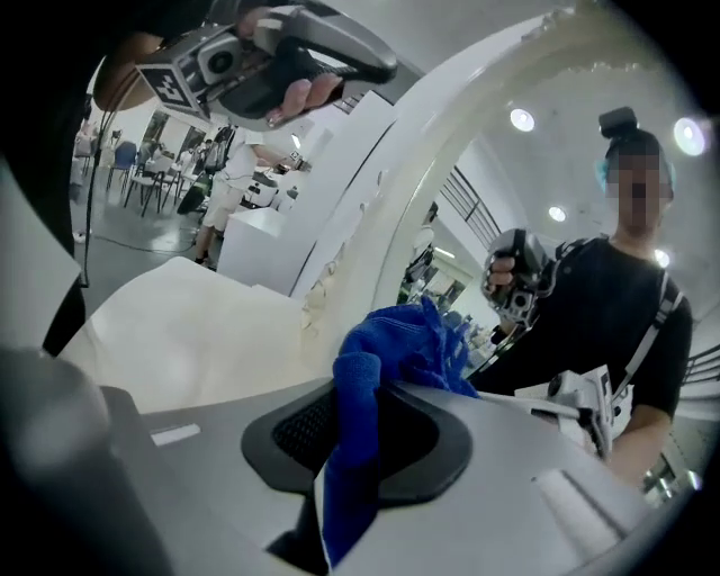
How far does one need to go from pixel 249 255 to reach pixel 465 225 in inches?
174.37

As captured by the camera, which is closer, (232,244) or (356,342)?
(356,342)

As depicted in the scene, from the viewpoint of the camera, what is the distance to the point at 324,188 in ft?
3.25

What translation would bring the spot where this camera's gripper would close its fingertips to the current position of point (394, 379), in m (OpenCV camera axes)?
(0.029, 0.000, -0.011)

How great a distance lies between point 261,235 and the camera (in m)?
1.04

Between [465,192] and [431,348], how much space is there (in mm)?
4461

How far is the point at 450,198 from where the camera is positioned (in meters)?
3.19

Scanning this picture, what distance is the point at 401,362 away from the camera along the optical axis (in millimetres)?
100

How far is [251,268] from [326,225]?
2.105 feet

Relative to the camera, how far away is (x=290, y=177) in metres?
2.33

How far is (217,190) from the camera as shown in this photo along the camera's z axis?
107.2cm

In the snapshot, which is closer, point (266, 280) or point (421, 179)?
point (421, 179)

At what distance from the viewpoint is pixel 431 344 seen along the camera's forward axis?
10.1 cm

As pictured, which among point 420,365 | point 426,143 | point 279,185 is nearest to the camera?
point 420,365

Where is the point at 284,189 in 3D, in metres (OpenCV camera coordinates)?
(-1.174, -1.628, 2.334)

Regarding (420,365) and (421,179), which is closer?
(420,365)

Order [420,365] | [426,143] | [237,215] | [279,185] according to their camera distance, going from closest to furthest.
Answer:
[420,365]
[426,143]
[237,215]
[279,185]

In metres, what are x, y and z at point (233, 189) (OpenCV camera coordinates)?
(-1.071, -0.883, 1.138)

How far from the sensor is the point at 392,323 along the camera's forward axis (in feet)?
0.35

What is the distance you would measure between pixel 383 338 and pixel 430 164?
227 millimetres

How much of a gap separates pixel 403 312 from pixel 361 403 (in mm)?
62

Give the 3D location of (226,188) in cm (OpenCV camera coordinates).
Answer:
(-111.5, -88.1, 109.8)

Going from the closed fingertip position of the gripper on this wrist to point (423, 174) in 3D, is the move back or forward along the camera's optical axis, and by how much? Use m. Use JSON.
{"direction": "forward", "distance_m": 0.081}

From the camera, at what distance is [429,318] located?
4.18 inches

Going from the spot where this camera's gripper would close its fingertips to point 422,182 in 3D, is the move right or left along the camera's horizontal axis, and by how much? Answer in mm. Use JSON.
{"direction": "right", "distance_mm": 90}

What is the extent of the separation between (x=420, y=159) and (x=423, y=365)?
0.785 feet

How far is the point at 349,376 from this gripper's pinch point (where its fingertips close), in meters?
0.02
